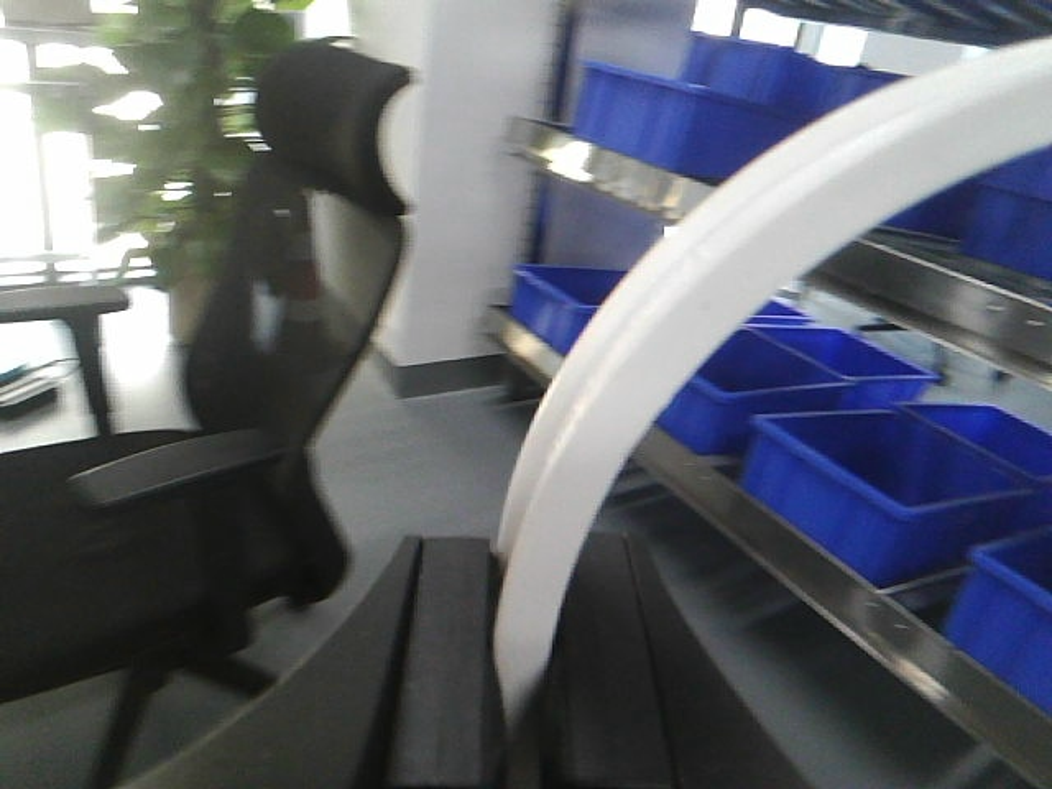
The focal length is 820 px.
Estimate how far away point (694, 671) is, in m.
0.080
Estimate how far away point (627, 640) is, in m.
0.085
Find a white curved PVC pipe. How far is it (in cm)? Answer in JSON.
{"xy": [658, 314], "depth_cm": 8.2}
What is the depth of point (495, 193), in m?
2.225
